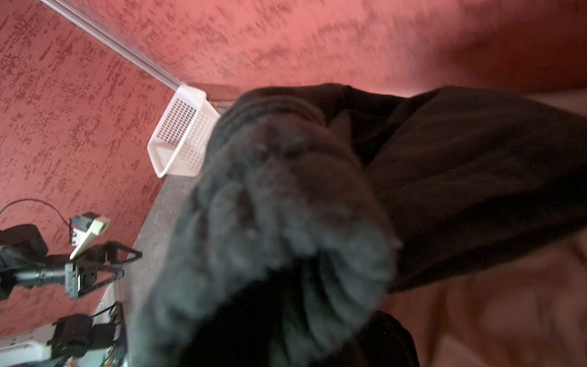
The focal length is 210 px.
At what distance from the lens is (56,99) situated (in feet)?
2.160

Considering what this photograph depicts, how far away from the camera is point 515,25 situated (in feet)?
0.579

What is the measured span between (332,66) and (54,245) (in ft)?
3.488

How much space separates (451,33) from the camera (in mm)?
204

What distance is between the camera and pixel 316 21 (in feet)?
0.850

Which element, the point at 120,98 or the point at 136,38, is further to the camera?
the point at 120,98

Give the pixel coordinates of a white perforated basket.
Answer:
(183, 136)

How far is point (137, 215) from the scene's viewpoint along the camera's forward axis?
2.930 feet

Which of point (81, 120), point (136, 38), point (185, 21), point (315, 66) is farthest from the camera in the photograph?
point (81, 120)

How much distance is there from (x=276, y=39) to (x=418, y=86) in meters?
0.215

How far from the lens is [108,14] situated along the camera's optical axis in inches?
20.71

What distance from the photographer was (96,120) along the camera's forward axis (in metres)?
0.734

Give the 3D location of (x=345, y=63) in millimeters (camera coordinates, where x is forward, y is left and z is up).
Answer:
(307, -76, 164)

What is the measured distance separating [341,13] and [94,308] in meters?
1.222

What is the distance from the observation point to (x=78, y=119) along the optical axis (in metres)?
0.703

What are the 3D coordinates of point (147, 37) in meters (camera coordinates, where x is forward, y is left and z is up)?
(0.547, 0.389, 0.363)

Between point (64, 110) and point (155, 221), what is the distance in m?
0.442

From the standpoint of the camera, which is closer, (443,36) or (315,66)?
(443,36)
